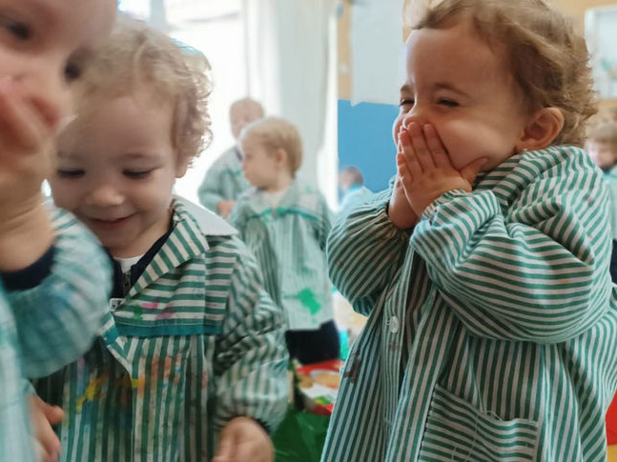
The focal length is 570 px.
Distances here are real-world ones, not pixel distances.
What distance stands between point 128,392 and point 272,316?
0.17 meters

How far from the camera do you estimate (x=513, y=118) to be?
25.1 inches

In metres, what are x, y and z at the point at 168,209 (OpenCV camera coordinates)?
(-0.16, -0.02, 0.64)

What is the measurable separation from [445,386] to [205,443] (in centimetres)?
26

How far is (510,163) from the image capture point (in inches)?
24.5

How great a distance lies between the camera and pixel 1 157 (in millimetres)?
286

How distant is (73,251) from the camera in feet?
1.28

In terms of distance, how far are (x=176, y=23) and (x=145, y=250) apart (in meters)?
2.39

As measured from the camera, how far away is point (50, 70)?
304 mm

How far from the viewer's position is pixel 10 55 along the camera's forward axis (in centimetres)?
28

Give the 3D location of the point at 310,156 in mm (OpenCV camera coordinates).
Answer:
(10, -399, 3039)

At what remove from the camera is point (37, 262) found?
36cm

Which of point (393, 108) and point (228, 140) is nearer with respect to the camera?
point (393, 108)

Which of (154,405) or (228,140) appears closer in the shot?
(154,405)

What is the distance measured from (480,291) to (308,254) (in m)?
1.31

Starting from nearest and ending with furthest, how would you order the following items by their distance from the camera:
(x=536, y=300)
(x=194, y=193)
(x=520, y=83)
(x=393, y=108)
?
1. (x=536, y=300)
2. (x=520, y=83)
3. (x=393, y=108)
4. (x=194, y=193)

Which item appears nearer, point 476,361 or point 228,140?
point 476,361

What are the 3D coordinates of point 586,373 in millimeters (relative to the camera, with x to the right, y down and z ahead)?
(295, 152, 605)

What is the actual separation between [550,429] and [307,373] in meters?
0.98

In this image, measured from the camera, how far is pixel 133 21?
60 centimetres

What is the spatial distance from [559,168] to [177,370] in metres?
0.45

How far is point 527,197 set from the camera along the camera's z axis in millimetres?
589

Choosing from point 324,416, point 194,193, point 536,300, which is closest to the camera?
point 536,300
